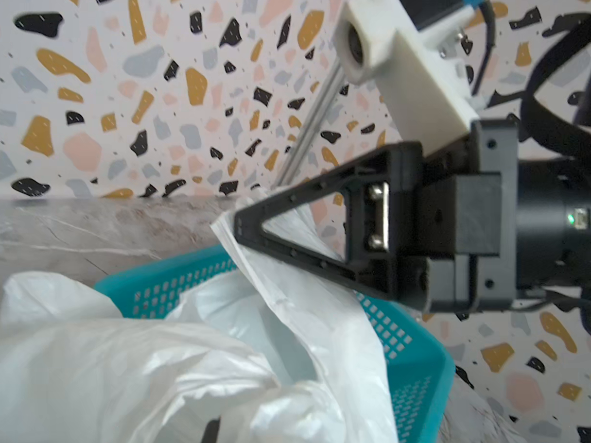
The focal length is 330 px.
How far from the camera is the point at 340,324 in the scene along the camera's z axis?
0.164 metres

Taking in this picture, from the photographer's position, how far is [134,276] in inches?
10.19

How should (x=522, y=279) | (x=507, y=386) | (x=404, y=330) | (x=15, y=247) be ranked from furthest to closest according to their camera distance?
(x=507, y=386), (x=404, y=330), (x=15, y=247), (x=522, y=279)

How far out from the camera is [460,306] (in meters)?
0.134

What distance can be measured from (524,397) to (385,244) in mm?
655

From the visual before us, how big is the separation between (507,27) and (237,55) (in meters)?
0.444

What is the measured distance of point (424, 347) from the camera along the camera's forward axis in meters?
0.436

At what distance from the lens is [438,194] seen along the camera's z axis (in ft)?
0.471

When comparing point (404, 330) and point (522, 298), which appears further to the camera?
point (404, 330)

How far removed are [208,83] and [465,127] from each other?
490 millimetres

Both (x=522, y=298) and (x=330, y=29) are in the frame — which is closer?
(x=522, y=298)

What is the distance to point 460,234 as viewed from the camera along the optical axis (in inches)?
5.23

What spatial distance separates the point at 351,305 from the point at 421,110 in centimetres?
9.4

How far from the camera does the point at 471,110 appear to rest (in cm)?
16.5

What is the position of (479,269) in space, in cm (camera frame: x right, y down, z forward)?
(6.4, 1.7, 13.3)

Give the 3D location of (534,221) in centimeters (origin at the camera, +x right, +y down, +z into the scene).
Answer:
(9.4, 0.1, 15.6)

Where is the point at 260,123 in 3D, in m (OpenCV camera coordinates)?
(-0.081, -0.190, 0.708)

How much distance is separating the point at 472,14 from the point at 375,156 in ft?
0.243

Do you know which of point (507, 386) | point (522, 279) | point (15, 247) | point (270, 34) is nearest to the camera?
point (522, 279)

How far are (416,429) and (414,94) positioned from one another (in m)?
0.270

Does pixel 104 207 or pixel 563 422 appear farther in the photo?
pixel 563 422

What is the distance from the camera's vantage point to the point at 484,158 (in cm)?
13.5

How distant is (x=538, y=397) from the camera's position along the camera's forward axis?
627 mm
